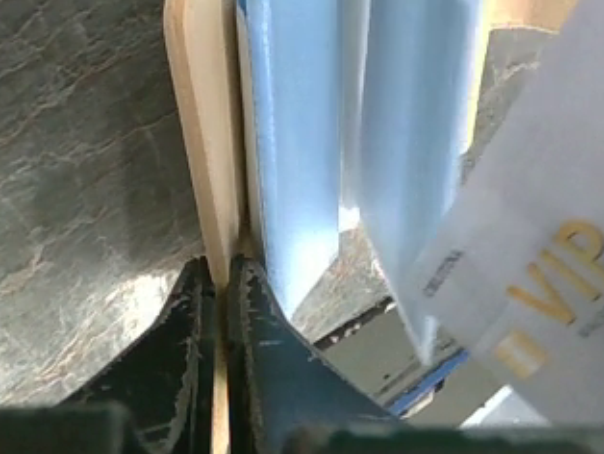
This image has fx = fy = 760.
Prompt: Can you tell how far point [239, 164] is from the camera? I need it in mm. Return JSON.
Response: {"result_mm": 127}

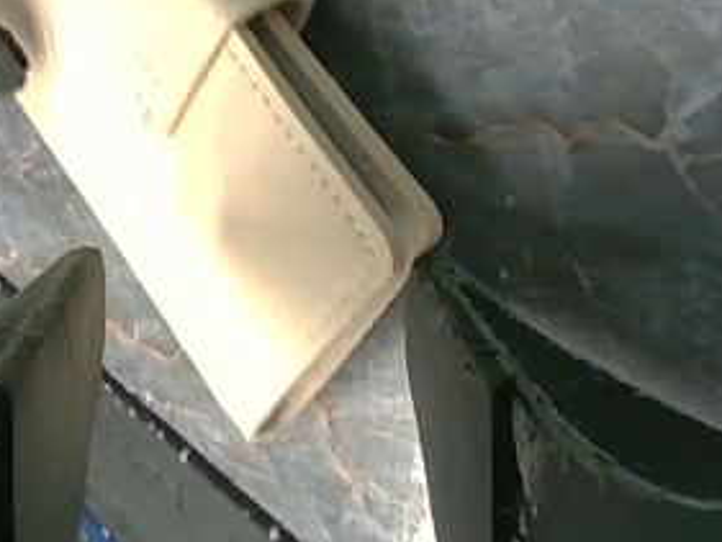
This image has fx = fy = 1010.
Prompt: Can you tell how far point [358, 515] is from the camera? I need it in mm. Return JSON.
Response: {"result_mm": 199}

